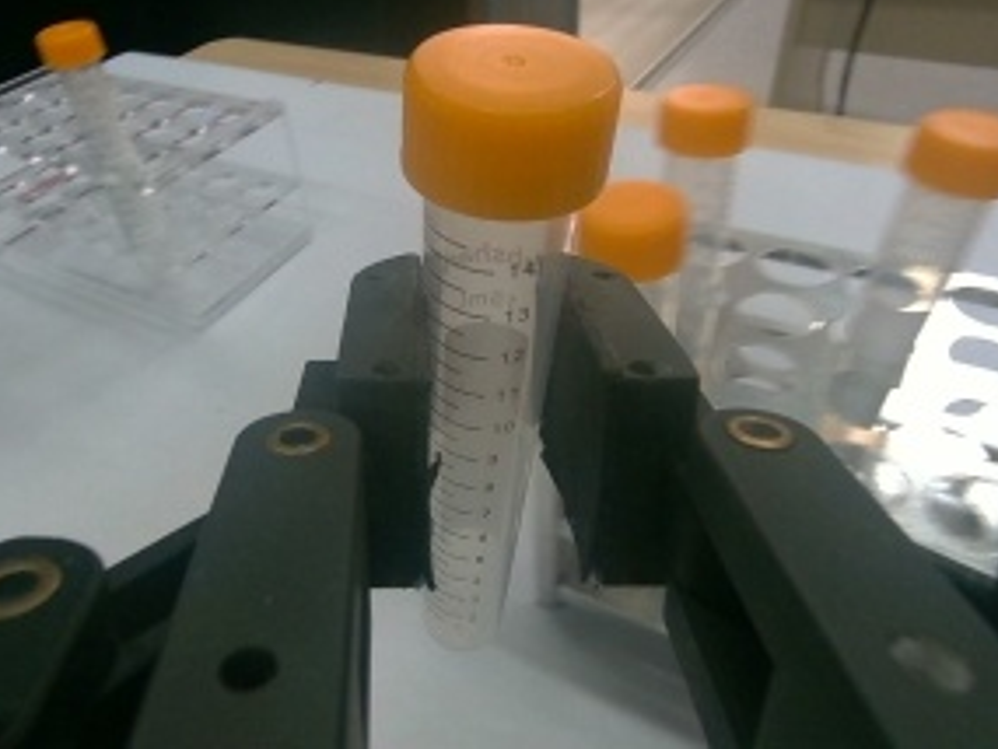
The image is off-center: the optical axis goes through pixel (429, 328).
1. The camera defines the axes x right, y down, z forward. What's the position of the orange-capped tube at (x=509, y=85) relative to it in cm?
(0.6, -2.0, 6.2)
